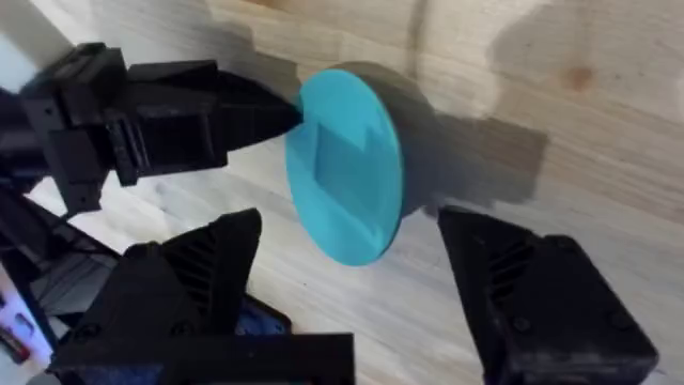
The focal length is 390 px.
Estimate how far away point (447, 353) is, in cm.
30.6
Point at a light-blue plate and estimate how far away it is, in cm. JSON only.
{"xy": [345, 165], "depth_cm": 22.3}
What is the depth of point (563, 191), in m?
0.200
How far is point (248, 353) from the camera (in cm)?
10.3
